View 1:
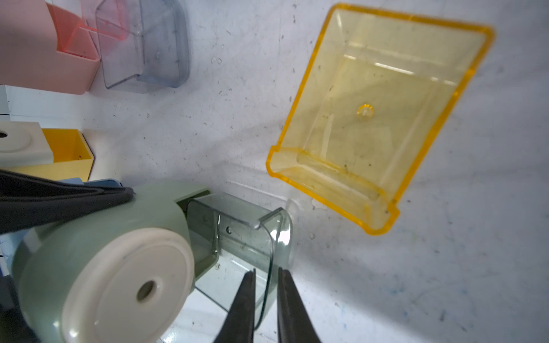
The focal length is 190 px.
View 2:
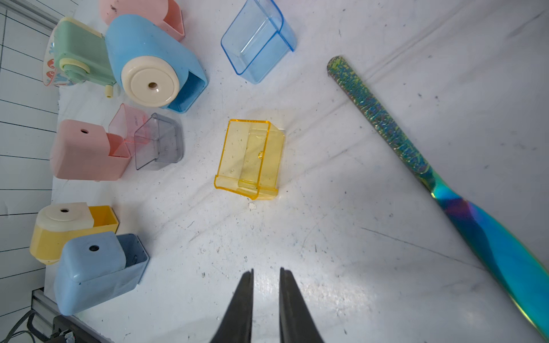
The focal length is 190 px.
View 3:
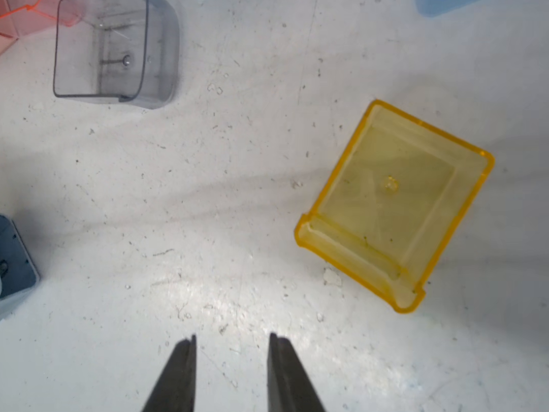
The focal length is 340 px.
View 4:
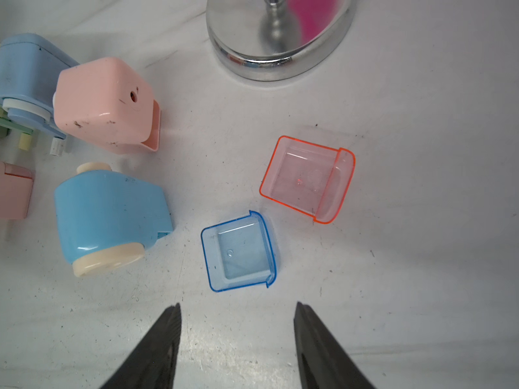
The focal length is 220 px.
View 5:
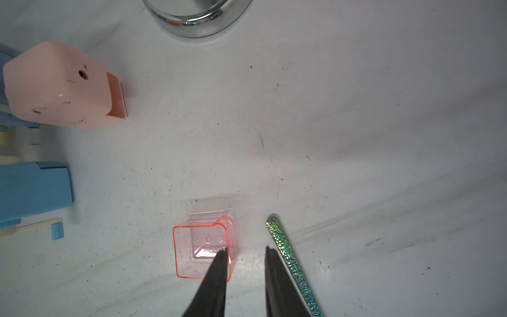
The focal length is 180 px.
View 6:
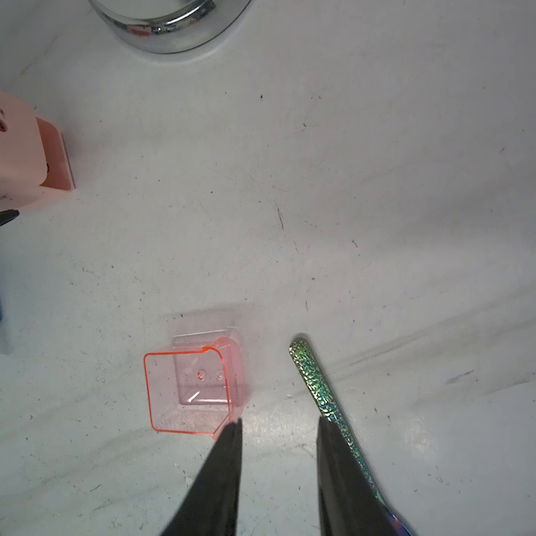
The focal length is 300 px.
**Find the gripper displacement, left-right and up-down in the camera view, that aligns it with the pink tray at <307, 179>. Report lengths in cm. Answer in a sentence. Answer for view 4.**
Pointing the fingers straight at the pink tray at <307, 179> calls for a shift of 6.4 cm to the right and 1.0 cm up.

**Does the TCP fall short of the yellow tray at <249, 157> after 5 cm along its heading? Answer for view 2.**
Yep

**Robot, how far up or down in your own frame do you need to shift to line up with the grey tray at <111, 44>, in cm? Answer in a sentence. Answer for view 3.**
The gripper's vertical error to the grey tray at <111, 44>, expressed in its own frame, is 5.6 cm up.

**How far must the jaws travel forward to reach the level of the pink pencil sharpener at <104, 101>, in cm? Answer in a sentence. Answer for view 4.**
Only counting the approach direction, the pink pencil sharpener at <104, 101> is forward of the fingertip plane by 12.0 cm.

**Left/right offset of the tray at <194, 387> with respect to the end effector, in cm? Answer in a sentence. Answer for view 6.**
The lateral shift required before the jaws line up with the tray at <194, 387> is 6.5 cm to the left.

